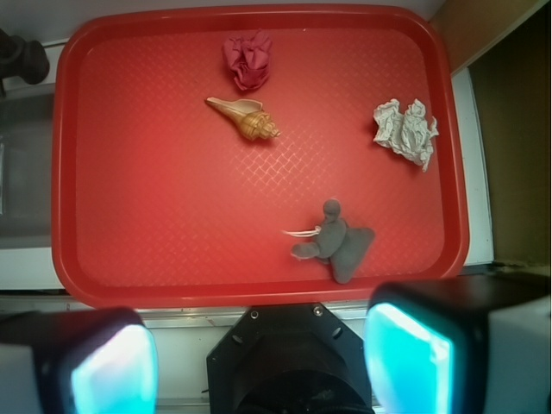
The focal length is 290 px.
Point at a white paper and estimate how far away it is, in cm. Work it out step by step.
Pixel: (405, 131)
Opposite edges: (375, 109), (432, 142)
Span in pixels = √((432 − 375)² + (142 − 109)²) = 66 px
Physical span ≈ 6.3 cm
Distance = focal length × physical span / span in pixels = 290 × 6.3 / 66 = 27.7 cm
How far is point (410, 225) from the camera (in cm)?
28.9
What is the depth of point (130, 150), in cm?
29.4
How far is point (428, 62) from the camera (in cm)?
30.0
